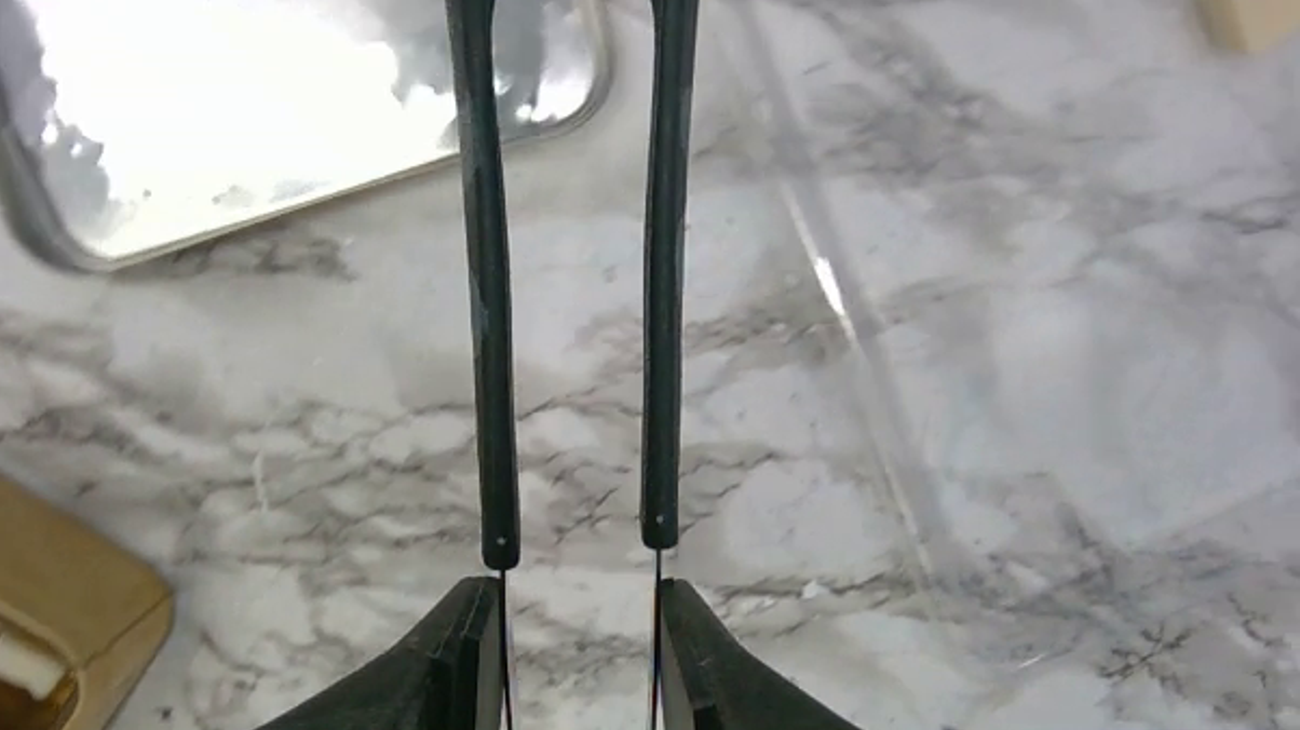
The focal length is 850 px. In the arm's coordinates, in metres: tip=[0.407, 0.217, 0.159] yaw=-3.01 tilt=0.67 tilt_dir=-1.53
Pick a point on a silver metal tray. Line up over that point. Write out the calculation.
Silver metal tray: at (156, 109)
Spot straight below the gripper: (570, 462)
Gap right in the picture ~ -0.120 m
Gap up in the picture ~ 0.112 m
Picture right, in the arm's axes = (cos(yaw), sin(yaw)) = (cos(-3.01), sin(-3.01)) = (-0.991, -0.131)
Picture up, in the arm's axes = (-sin(yaw), cos(yaw)) = (0.131, -0.991)
Move = gap right * picture right + gap up * picture up = -0.120 * (-0.991, -0.131) + 0.112 * (0.131, -0.991) = (0.134, -0.095) m
Goal = tip + move = (0.407, 0.217) + (0.134, -0.095) = (0.541, 0.122) m
Distance to move = sqrt(0.134**2 + (-0.095)**2) = 0.164 m
Lined up before the move (within 0.02 m)? 0.164 >= 0.02, so no
